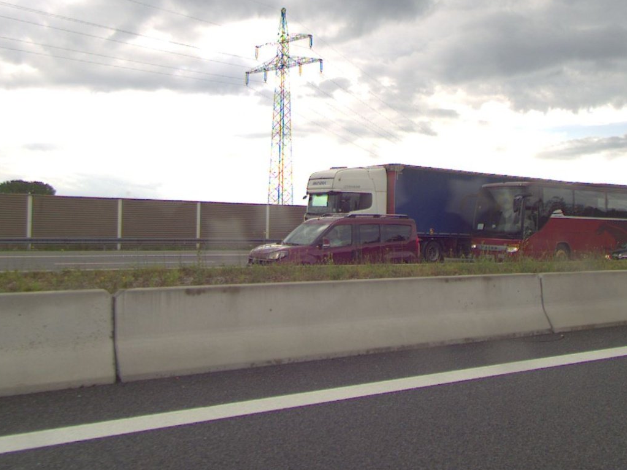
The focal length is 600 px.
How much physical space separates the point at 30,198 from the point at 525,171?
2626 cm

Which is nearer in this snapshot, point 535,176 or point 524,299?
point 524,299

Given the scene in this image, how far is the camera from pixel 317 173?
2499cm

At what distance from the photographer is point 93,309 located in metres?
5.47

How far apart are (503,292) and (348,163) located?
16402mm

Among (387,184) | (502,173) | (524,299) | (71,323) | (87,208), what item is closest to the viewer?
(71,323)

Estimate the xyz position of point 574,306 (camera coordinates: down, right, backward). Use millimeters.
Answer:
(1015, 3868, -9118)

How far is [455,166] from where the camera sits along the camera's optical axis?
1041 inches

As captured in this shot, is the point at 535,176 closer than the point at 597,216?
No

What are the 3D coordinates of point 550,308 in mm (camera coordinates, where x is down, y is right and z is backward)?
(1008, 3392, -8773)

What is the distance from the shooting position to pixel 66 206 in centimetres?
3424

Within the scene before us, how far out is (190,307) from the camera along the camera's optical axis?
593cm

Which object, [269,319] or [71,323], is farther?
[269,319]

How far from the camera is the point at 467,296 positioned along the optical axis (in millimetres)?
8012

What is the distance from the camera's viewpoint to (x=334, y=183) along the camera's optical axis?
78.5ft

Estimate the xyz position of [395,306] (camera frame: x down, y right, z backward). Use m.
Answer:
(0.82, 0.98, -7.34)

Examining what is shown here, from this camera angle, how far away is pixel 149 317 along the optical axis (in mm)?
5732

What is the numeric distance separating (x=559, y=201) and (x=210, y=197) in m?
21.8

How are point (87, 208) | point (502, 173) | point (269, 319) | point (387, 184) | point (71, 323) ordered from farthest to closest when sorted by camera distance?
point (87, 208) > point (502, 173) > point (387, 184) > point (269, 319) > point (71, 323)

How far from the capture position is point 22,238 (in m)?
31.3

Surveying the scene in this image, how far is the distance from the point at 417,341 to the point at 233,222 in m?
33.3

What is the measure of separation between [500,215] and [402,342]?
66.6 feet

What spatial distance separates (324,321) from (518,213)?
2107 centimetres
